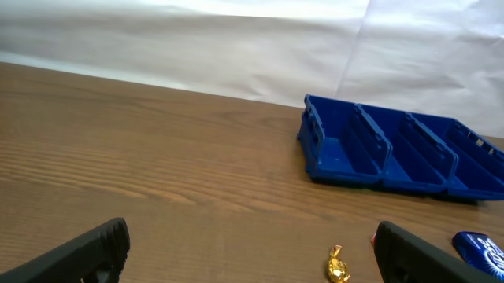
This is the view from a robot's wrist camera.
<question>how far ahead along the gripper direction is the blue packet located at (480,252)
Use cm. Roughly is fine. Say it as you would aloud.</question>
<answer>Fifteen centimetres.</answer>
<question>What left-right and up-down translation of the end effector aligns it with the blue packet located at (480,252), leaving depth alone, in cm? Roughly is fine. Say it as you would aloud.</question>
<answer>Right: twenty-six centimetres; down: seventeen centimetres.</answer>
